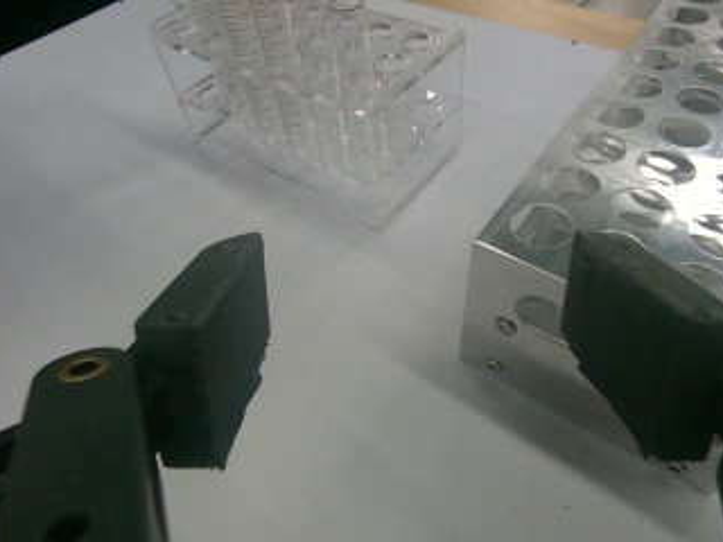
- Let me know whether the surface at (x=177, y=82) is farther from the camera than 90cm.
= nope
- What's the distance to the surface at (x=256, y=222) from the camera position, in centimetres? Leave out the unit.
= 27.2
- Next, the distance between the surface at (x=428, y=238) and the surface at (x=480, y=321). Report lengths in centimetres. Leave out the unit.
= 8.1
